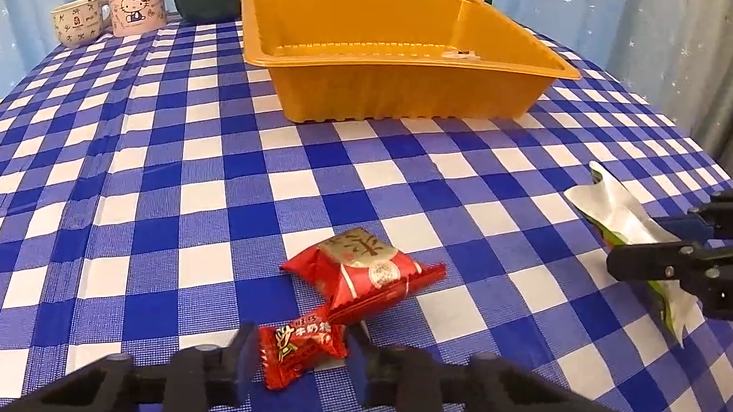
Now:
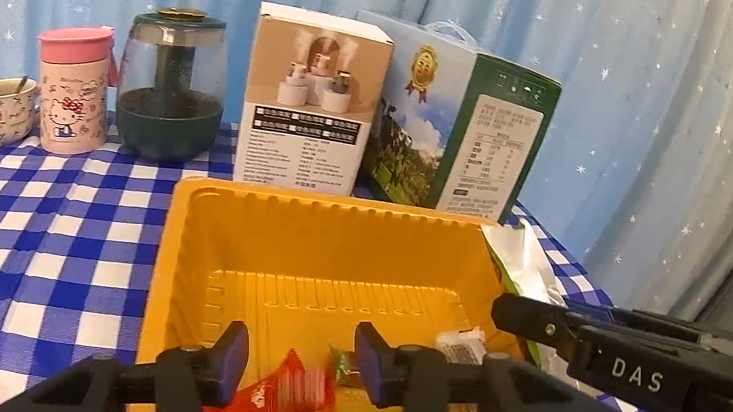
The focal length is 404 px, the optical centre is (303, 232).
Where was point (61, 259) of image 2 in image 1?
[162, 67]
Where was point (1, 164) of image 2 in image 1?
[88, 50]
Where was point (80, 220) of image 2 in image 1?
[168, 51]
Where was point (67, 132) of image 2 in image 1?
[138, 17]
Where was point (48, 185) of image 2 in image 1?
[134, 46]
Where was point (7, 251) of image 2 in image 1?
[117, 74]
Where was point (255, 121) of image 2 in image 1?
out of view
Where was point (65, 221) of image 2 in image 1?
[156, 54]
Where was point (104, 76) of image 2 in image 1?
out of view
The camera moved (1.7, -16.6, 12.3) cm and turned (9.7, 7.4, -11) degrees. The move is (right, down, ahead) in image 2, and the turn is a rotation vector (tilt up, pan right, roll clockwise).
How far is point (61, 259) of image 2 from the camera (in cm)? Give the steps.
In image 1: (162, 67)
Lens distortion: too large to triangulate
Estimated depth ≈ 27.7 cm
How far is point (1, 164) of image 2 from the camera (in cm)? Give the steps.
In image 1: (88, 50)
Lens distortion: too large to triangulate
Estimated depth ≈ 35.8 cm
